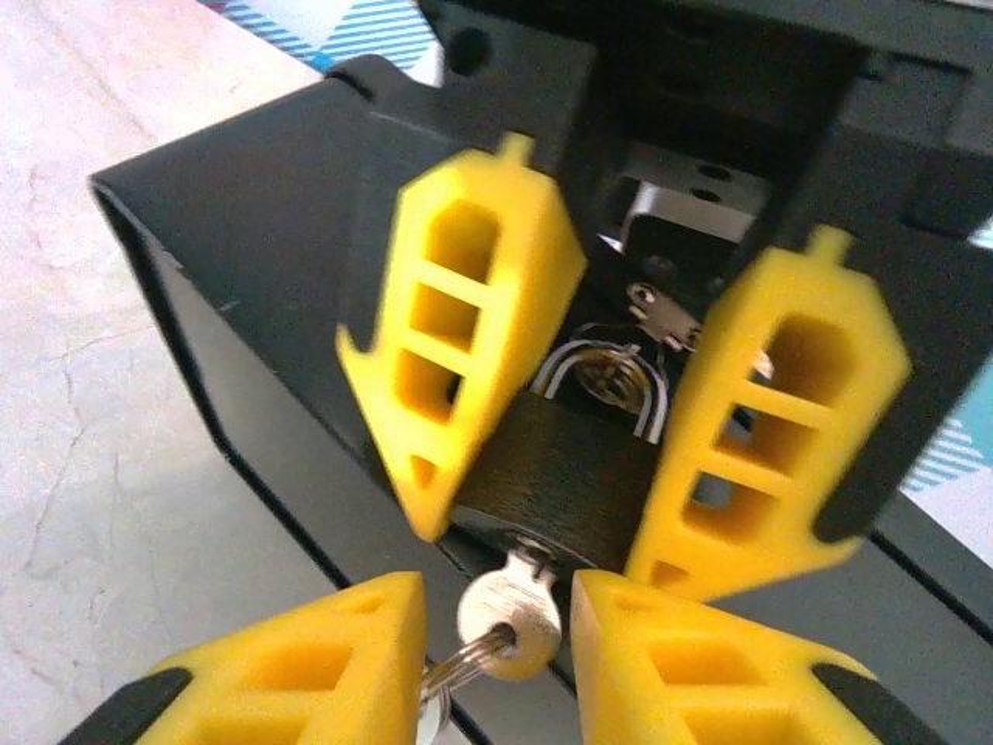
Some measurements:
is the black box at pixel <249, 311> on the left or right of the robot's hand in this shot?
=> left
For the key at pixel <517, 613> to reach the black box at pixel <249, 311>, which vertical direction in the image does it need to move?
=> up
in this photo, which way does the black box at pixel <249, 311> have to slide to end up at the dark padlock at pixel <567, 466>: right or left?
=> right
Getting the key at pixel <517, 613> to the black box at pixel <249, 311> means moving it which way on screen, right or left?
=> left
